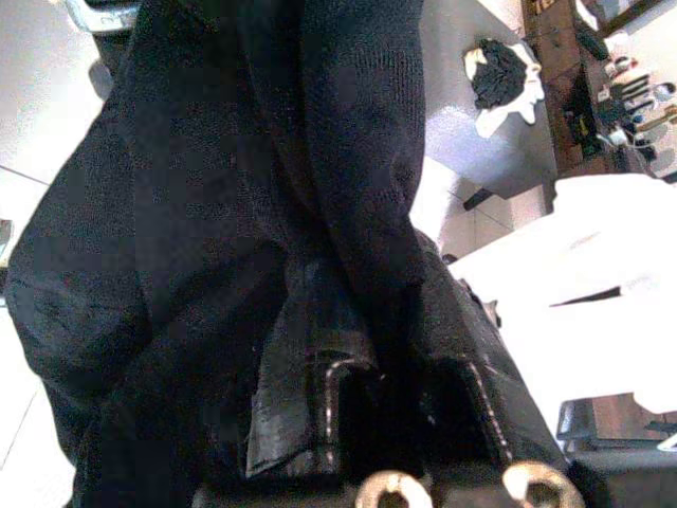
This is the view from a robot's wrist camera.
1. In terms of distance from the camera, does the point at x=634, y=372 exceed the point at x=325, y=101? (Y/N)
Y
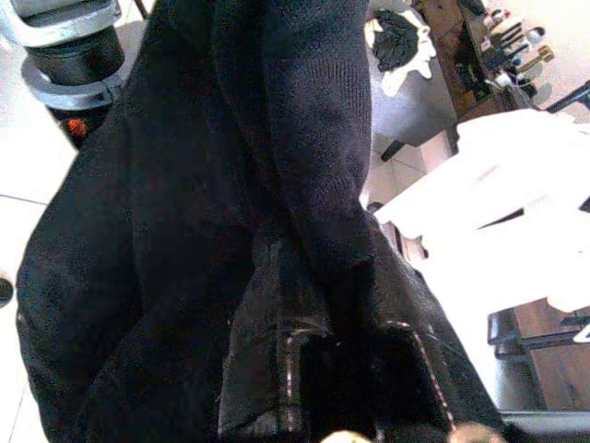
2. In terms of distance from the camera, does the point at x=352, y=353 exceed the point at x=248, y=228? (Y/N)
N
